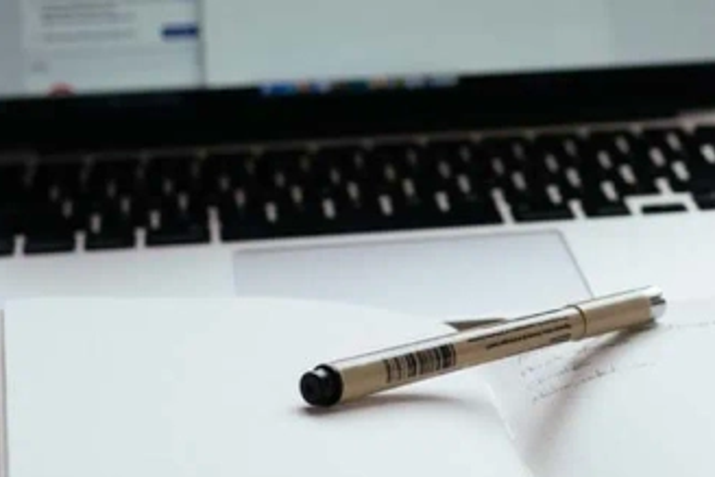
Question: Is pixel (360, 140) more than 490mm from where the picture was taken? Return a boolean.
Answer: true

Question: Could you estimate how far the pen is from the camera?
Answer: about 897mm

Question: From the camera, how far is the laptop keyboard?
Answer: about 1118mm

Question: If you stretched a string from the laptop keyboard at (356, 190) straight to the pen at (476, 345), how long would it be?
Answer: about 233mm

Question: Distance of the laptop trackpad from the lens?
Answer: about 1042mm

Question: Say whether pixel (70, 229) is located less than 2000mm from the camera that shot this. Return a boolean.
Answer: true

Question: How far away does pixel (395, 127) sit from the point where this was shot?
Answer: about 1181mm

